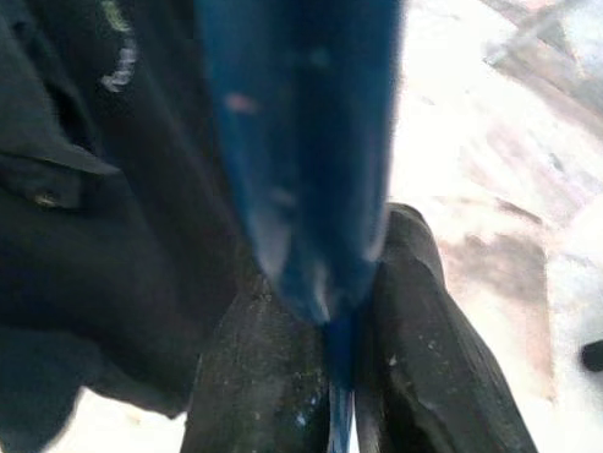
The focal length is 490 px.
> The surface at (458,224) or the surface at (258,298), which one's closer?
The surface at (258,298)
> I want to know how far the surface at (480,41) is from the camera.
103.9cm
> Give me the depth of the surface at (439,17).
109.5cm
> The surface at (573,290) closer than 170cm to the lens?
Yes
> the camera and the surface at (571,353) more than 43cm apart?
Yes
